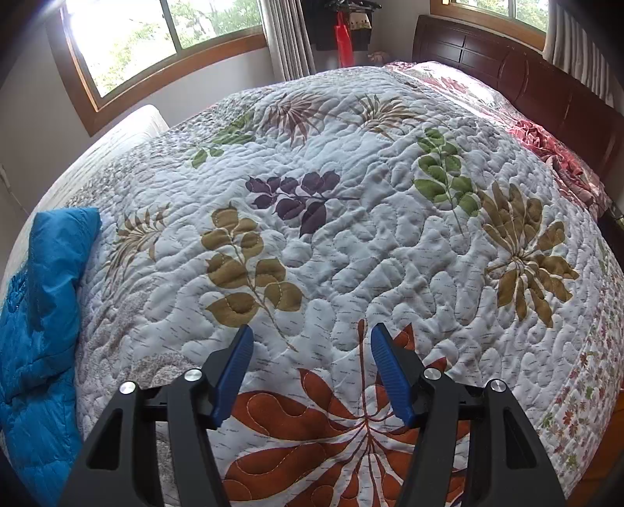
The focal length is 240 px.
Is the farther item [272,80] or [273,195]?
[272,80]

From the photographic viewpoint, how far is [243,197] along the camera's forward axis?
0.613 feet

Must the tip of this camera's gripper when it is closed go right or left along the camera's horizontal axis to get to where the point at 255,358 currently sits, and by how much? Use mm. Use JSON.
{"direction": "left", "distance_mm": 31}

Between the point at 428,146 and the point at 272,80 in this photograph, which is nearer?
the point at 428,146

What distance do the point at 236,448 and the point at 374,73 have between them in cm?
52.3

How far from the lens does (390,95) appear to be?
22.1 centimetres

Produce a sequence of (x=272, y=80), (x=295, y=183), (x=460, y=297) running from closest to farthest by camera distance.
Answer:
(x=460, y=297), (x=295, y=183), (x=272, y=80)

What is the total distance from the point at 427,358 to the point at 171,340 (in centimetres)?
14.7

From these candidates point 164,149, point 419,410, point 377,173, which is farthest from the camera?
point 164,149

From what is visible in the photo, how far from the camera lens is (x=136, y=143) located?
0.348 metres

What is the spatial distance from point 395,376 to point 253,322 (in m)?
0.081

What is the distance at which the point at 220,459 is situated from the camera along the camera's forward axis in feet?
0.255

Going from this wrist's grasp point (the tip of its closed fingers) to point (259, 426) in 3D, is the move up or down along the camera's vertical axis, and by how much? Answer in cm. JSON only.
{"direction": "down", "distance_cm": 4.3}

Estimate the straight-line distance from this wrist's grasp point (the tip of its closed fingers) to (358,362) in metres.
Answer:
0.034

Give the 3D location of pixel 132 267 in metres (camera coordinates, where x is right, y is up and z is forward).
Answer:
(-0.125, -0.001, 0.134)

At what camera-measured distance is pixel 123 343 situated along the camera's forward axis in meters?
0.107

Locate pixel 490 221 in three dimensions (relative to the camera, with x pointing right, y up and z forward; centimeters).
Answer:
(14.4, 3.6, 15.0)

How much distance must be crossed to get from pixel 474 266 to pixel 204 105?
1.915 m

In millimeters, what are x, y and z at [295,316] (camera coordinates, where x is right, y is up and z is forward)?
(-10, -30, 141)

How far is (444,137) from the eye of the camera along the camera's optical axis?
18.0 cm

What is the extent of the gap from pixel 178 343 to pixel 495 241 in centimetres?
22.4

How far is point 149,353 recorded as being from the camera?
4.02 inches

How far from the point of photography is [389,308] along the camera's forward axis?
0.140 m

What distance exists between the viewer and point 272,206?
18.8 cm

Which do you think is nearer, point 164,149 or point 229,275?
point 229,275

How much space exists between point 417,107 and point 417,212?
0.151 m

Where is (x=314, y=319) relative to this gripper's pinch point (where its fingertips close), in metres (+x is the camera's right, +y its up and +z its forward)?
(0.000, 0.004, 0.014)
